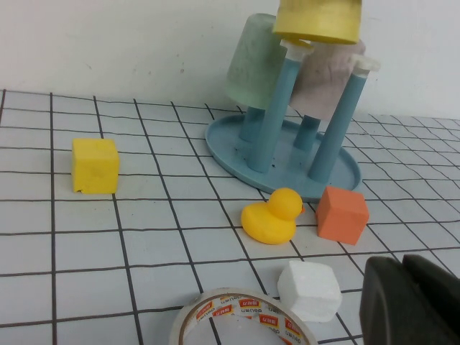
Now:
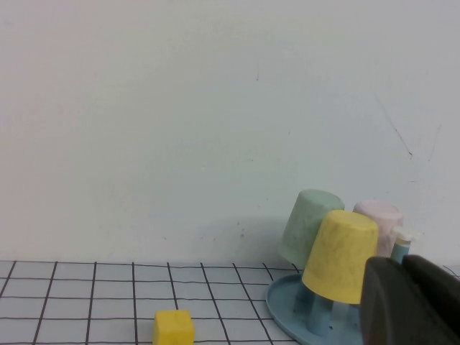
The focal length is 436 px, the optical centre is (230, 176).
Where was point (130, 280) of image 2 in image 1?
[47, 111]
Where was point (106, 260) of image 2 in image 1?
[17, 88]
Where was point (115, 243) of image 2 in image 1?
[27, 68]
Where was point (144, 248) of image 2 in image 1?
[64, 77]
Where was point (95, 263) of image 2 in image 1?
[5, 90]
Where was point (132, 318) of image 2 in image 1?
[48, 149]
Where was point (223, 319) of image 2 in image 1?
[156, 154]
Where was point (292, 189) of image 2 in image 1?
[241, 16]
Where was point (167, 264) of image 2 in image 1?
[93, 97]
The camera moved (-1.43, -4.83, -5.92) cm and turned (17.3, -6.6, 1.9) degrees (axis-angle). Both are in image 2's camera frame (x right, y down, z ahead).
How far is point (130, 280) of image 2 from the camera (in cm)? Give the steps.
Same point in image 1: (47, 111)
Lens distortion: small
Corrected for the turn = (47, 111) rotated by (-17.3, 6.6, -1.9) degrees = (104, 249)
Disparity in y = 249 - 280 = -31 px
Pixels from centre = 249 - 176 = 73 px
Depth = (focal length × move down - pixels from centre × move ahead) / disparity = (436 × (-4.83) - 73 × (-5.92)) / (-31) = (-2105.88 - (-432.16)) / (-31) = -1673.72 / (-31) = 54.0 cm
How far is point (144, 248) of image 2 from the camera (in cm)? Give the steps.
Same point in image 1: (64, 77)
Lens distortion: small
Corrected for the turn = (64, 77) rotated by (-17.3, 6.6, -1.9) degrees = (121, 216)
Disparity in y = 216 - 248 = -32 px
Pixels from centre = 216 - 176 = 40 px
Depth = (focal length × move down - pixels from centre × move ahead) / disparity = (436 × (-4.83) - 40 × (-5.92)) / (-32) = (-2105.88 - (-236.8)) / (-32) = -1869.08 / (-32) = 58.4 cm
